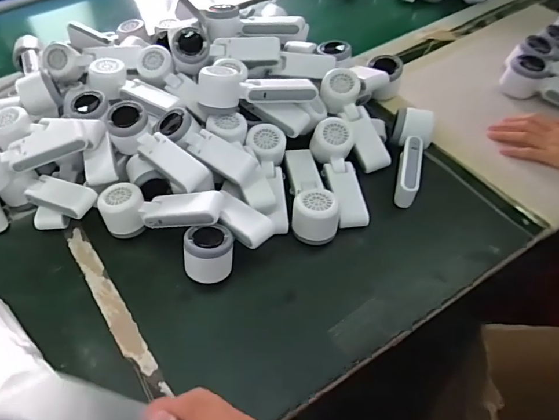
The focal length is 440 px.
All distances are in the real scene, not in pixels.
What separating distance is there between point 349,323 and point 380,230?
136mm

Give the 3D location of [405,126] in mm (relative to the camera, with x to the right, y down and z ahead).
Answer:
(180, -121, 673)

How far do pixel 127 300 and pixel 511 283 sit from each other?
2.896 ft

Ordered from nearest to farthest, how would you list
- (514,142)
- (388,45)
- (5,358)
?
(5,358), (514,142), (388,45)

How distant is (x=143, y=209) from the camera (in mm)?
541

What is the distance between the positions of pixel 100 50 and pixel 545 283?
37.18 inches

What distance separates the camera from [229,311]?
52.2 centimetres

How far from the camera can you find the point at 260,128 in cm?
64.0

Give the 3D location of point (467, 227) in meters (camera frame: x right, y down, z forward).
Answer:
(0.252, 0.025, 0.639)

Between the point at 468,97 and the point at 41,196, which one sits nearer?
the point at 41,196

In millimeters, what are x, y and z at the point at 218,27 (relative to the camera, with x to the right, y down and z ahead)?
(-107, -310, 742)

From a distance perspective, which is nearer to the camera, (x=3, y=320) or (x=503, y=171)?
(x=3, y=320)

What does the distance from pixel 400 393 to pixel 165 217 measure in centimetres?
43.9

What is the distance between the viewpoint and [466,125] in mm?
773

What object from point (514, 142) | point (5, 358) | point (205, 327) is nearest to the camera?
point (5, 358)

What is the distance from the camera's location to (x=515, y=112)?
75.7 cm

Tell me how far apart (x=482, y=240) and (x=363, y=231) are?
155mm

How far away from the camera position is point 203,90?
0.608 metres

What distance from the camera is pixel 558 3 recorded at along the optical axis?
0.967m

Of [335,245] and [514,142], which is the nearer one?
[335,245]

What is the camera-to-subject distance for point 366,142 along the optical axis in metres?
0.676

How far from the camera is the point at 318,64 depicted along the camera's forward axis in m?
0.716

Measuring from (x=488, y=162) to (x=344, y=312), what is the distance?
0.365 m
